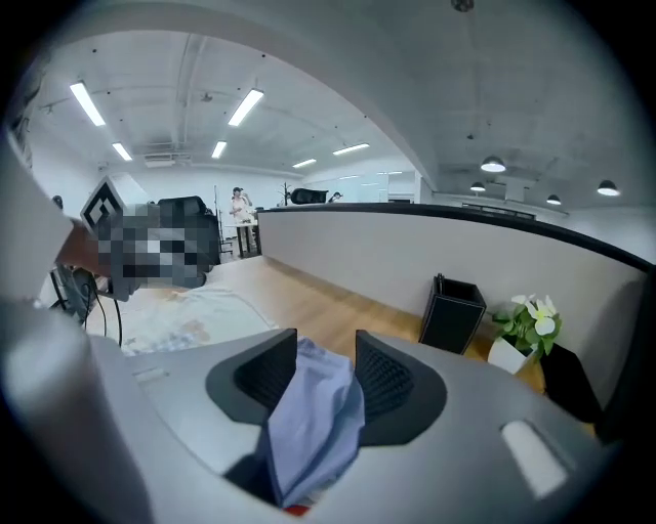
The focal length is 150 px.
Estimate depth: point 371,164. A rough figure will do.
Answer:
Approximately 15ft
Estimate depth: point 217,187. A rough figure will do.
Answer:
Approximately 14ft
Estimate depth: point 455,170. A rough figure will do.
Answer:
Approximately 13ft
